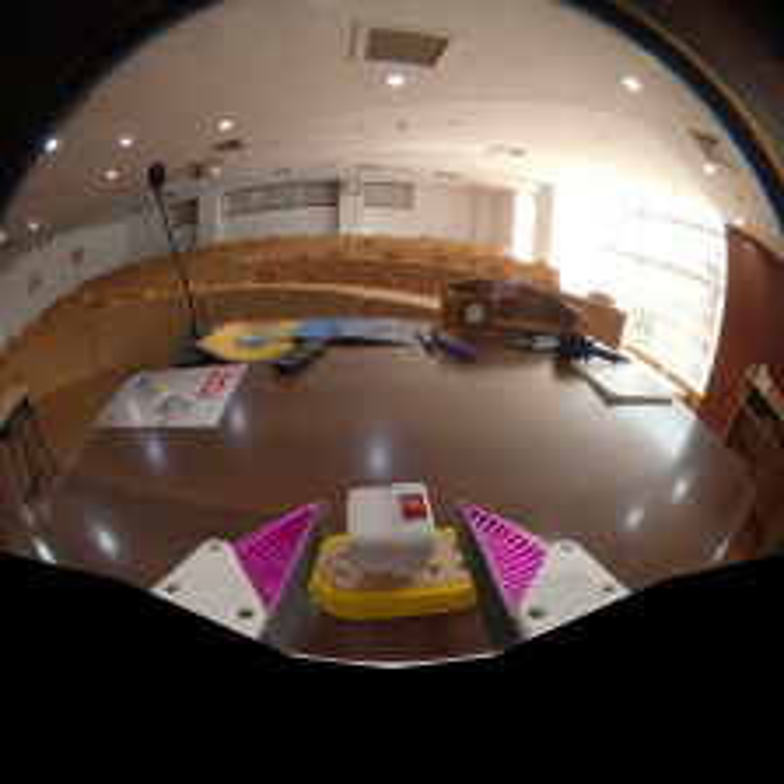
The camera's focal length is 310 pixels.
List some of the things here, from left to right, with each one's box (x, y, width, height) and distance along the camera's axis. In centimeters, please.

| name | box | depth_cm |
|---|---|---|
| white printed poster | [91, 364, 157, 63] | 42.3 |
| black gooseneck microphone | [147, 161, 70, 207] | 53.8 |
| yellow booklet | [200, 318, 101, 42] | 64.4 |
| black remote control | [270, 340, 56, 34] | 59.9 |
| blue booklet | [290, 318, 123, 25] | 72.7 |
| marker pen | [416, 326, 18, 28] | 70.8 |
| marker pen | [430, 326, 25, 24] | 70.0 |
| marker pen | [452, 343, 17, 17] | 63.0 |
| black handheld microphone | [556, 332, 74, 32] | 66.9 |
| white notebook | [570, 360, 112, 42] | 54.9 |

